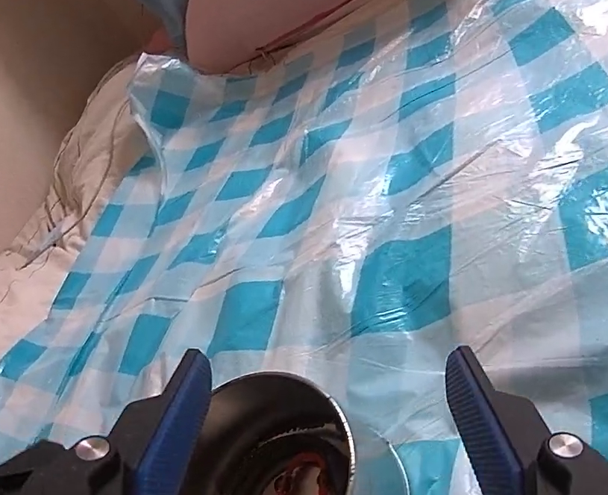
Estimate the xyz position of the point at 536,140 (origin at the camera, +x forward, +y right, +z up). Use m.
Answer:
(0.230, 0.131, 0.060)

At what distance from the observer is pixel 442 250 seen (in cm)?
22.1

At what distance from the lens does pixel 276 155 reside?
20.35 inches

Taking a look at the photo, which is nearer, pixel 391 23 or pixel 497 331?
pixel 497 331

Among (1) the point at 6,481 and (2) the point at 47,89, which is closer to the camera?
(1) the point at 6,481

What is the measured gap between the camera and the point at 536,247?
0.179 metres

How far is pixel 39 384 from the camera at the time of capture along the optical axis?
0.375 meters

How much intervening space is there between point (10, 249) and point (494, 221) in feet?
2.562

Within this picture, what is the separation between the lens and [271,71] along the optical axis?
73.5 centimetres

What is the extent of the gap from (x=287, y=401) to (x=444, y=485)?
2.85 inches

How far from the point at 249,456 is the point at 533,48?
34.5cm

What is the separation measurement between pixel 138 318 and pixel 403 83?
333 millimetres

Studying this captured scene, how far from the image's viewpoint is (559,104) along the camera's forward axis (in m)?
0.240

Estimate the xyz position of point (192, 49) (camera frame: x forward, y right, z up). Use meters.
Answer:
(0.809, -0.218, 0.379)

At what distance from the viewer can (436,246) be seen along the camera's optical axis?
22.7cm

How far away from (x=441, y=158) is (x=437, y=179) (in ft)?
0.072

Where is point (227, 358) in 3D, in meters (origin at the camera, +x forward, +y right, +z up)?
(0.266, -0.046, -0.066)

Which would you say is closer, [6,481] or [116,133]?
[6,481]

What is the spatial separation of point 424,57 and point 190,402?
17.37 inches

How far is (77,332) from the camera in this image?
1.389ft

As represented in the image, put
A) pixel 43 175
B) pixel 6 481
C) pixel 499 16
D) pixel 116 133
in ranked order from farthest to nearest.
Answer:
1. pixel 43 175
2. pixel 116 133
3. pixel 499 16
4. pixel 6 481

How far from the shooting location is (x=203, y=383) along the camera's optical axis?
11.5 centimetres

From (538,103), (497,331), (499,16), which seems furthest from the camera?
(499,16)
